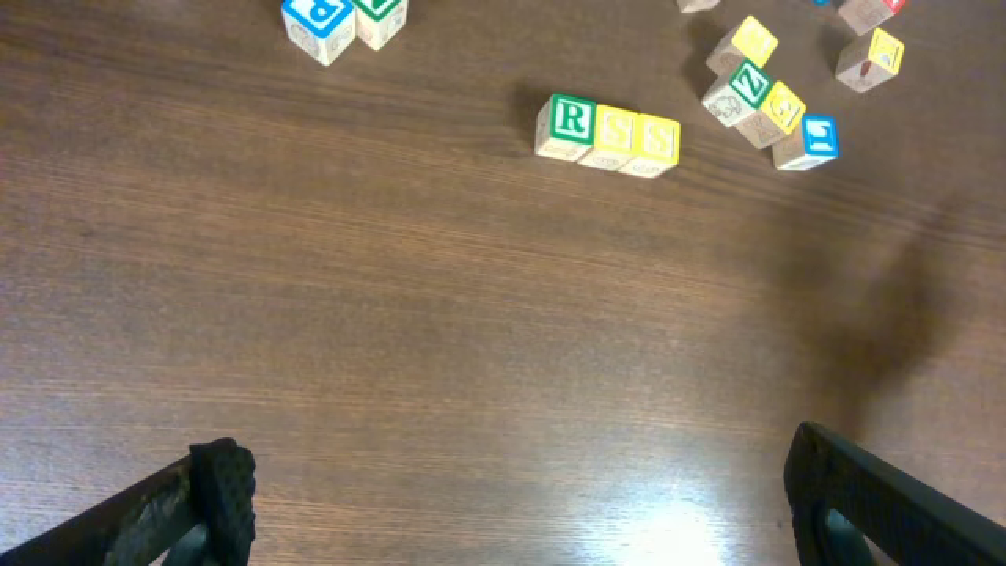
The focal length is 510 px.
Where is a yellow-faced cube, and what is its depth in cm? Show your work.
Location: (657, 131)
Endpoints: (646, 176), (659, 118)
Size in the image = √((659 - 646)² + (176 - 118)²) = 59 px
Real size ≈ 3.9 cm
Depth = focal length × real size / size in the image = 510 × 3.9 / 59 = 33.7 cm
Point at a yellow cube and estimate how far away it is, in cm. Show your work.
Location: (609, 154)
Endpoints: (603, 168), (618, 108)
Size in the image = √((618 - 603)² + (168 - 108)²) = 62 px
Real size ≈ 3.9 cm
Depth = focal length × real size / size in the image = 510 × 3.9 / 62 = 32.1 cm
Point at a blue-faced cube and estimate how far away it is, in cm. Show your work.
Location: (308, 25)
Endpoints: (288, 33), (356, 33)
Size in the image = 356 - 288 = 68 px
Real size ≈ 3.9 cm
Depth = focal length × real size / size in the image = 510 × 3.9 / 68 = 29.2 cm
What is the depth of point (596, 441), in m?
0.33
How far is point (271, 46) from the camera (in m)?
0.31
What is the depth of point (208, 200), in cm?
29.1
